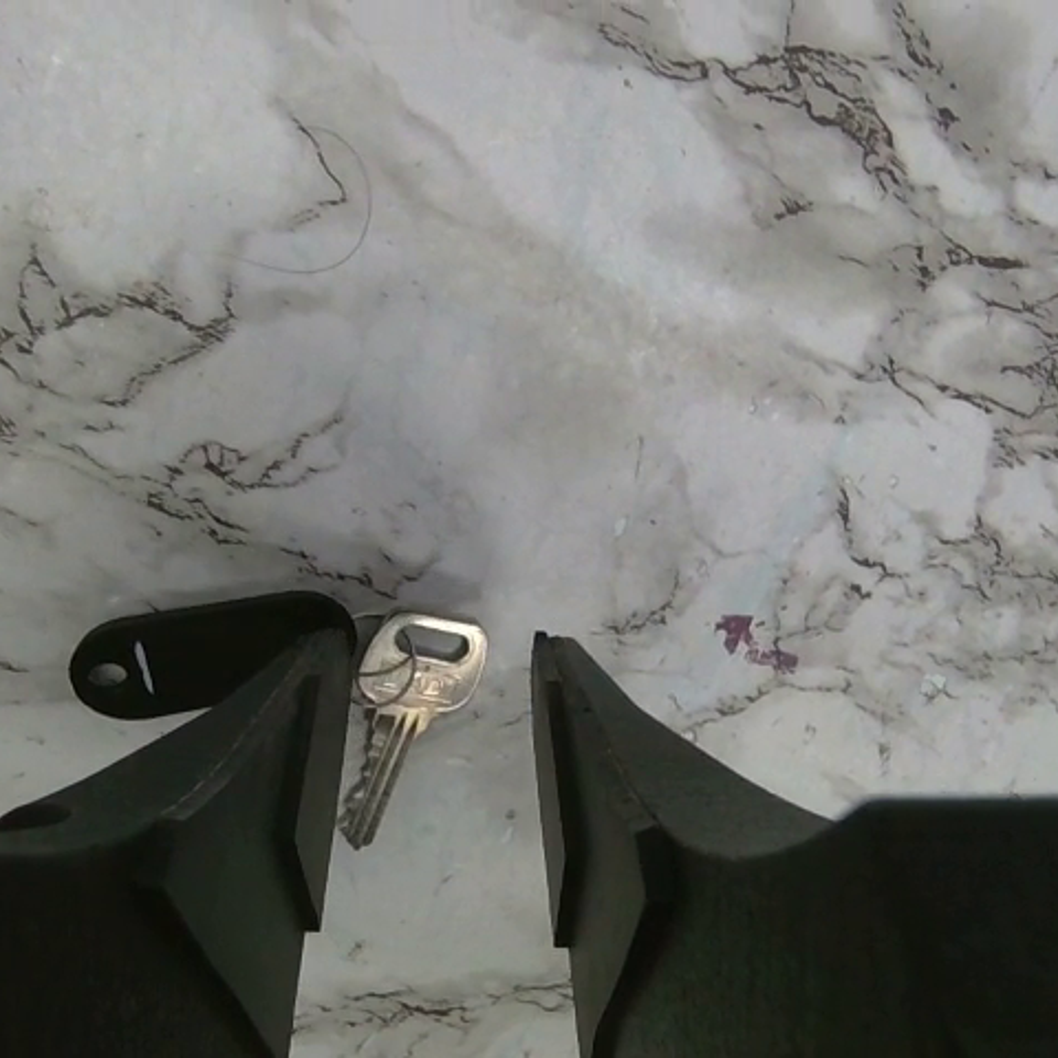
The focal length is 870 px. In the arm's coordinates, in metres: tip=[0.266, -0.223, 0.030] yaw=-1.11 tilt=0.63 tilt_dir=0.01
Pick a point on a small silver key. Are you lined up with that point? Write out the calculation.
Small silver key: at (413, 684)
Where the gripper would land, going straight down: (417, 617)
Error right in the image ≈ -0.001 m
Error up in the image ≈ -0.013 m
Image right, in the arm's axes = (cos(yaw), sin(yaw)) = (cos(-1.11), sin(-1.11)) = (0.445, -0.896)
Image up, in the arm's axes = (-sin(yaw), cos(yaw)) = (0.896, 0.445)
Move = error right × image right + error up × image up = -0.001 × (0.445, -0.896) + (-0.013) × (0.896, 0.445) = (-0.012, -0.005) m
Target = tip + move = (0.266, -0.223) + (-0.012, -0.005) = (0.254, -0.228) m
Distance to move = √((-0.012)² + (-0.005)²) = 0.013 m
Lined up (within 0.02 m)? 0.013 < 0.02, so yes
